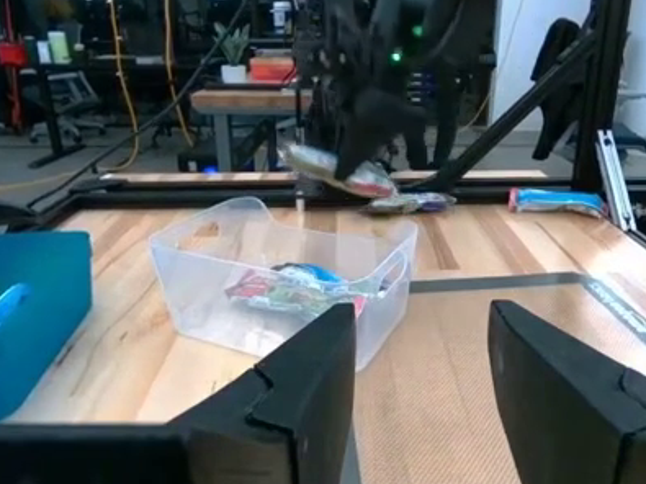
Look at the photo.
The real-world distance between the point at (515, 394) and the point at (102, 18) is approximately 4.477 m.
In this image, the depth of the point at (105, 254) is roughly 0.624 m.
In this image, the depth of the point at (609, 404) is roughly 0.061 m.
Straight-line distance, the point at (609, 404) to the point at (622, 43): 0.746 m.
Depth comparison of the point at (327, 349) and the point at (622, 43): the farther is the point at (622, 43).
Subtracting the depth of the point at (622, 61) from that of the point at (102, 18) gives 3.276 m.
The point at (622, 61) lies at a distance from the point at (327, 349) of about 0.748 m.
The point at (515, 394) is at a depth of 0.087 m.
